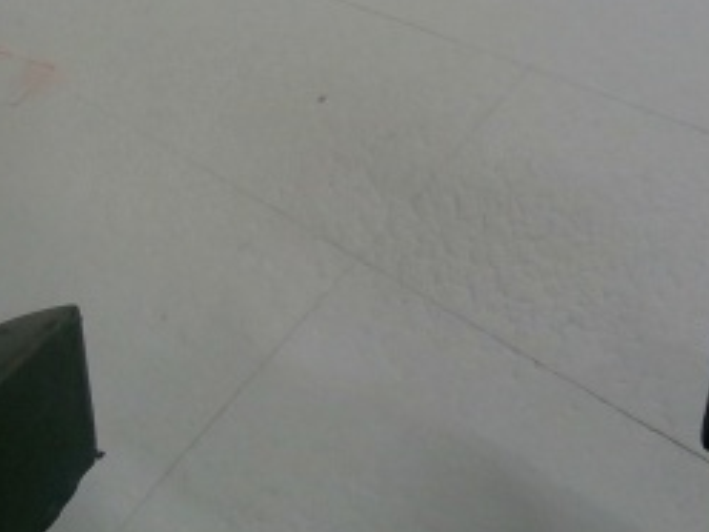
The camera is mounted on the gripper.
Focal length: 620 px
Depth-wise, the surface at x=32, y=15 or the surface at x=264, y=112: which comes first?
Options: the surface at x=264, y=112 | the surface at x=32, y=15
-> the surface at x=264, y=112
